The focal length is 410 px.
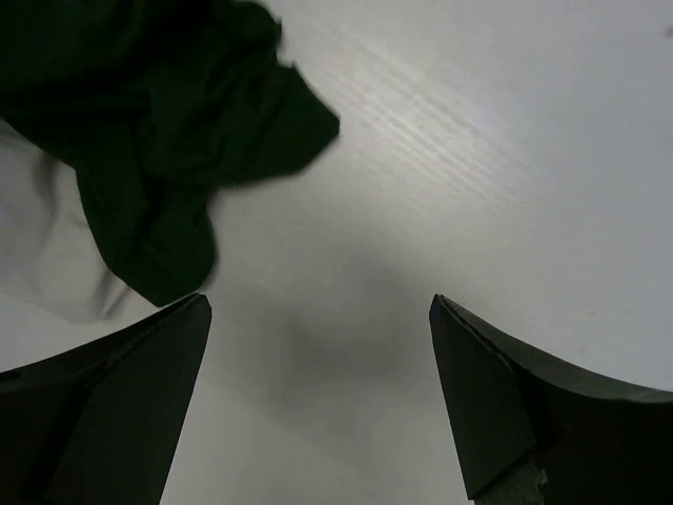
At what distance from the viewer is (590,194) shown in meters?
0.233

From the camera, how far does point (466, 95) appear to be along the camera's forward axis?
229 mm

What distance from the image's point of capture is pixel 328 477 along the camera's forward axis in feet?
0.909

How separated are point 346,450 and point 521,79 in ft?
0.822

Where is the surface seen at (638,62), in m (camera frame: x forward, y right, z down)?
(0.220, 0.163, -0.106)

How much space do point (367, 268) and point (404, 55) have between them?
0.123 m

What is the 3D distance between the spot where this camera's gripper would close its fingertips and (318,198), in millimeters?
110

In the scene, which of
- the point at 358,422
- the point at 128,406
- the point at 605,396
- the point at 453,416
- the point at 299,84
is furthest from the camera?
the point at 358,422

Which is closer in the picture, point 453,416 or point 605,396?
point 605,396

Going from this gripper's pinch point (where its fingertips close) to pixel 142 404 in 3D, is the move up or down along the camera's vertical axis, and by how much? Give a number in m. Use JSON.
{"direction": "down", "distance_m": 0.019}

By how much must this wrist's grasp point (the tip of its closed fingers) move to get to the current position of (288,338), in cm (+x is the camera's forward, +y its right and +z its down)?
(11.3, -2.4, 3.4)

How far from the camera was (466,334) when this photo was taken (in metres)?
0.111

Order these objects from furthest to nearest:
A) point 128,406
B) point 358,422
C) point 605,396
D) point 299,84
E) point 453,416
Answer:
point 358,422 → point 299,84 → point 453,416 → point 128,406 → point 605,396

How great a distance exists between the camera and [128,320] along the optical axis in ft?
0.890

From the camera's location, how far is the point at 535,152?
0.231 m

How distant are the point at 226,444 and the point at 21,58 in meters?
0.251

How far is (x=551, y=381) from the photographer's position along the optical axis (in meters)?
0.075

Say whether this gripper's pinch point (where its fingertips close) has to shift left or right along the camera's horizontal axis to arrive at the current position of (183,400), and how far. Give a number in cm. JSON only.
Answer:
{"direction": "left", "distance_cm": 4.1}

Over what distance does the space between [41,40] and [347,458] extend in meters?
0.293

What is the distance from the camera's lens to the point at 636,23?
217mm

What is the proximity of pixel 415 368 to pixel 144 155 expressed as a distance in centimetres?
20.9

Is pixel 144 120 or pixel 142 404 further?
pixel 144 120

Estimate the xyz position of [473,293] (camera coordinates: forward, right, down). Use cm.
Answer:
(24.7, 8.2, 2.1)

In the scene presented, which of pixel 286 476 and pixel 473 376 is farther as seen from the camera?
pixel 286 476

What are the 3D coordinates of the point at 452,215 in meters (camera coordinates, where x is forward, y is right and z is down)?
(0.241, 0.068, -0.026)

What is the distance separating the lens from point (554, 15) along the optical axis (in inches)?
8.62

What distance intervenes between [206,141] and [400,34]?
12.4 cm
